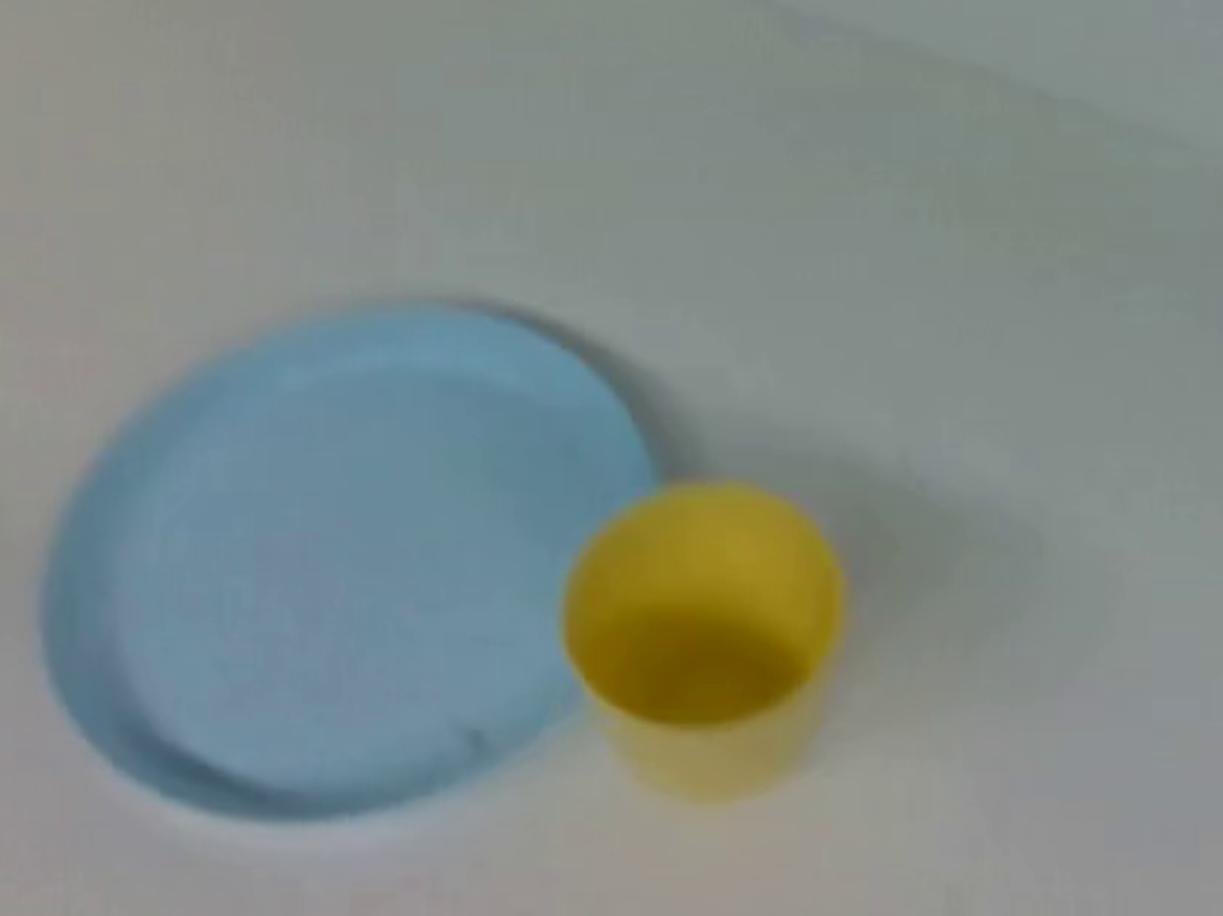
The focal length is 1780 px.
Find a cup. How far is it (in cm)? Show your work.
Location: (707, 633)
Edges: (658, 786), (737, 483)
Span in pixels = √((737 − 658)² + (786 − 483)²) = 313 px
True span ≈ 8.9 cm
Distance = focal length × true span / span in pixels = 1780 × 8.9 / 313 = 50.6 cm
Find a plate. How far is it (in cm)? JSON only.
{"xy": [341, 556], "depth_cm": 57.0}
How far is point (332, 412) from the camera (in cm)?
60.3
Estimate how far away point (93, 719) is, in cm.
53.2
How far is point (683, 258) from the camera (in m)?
0.656
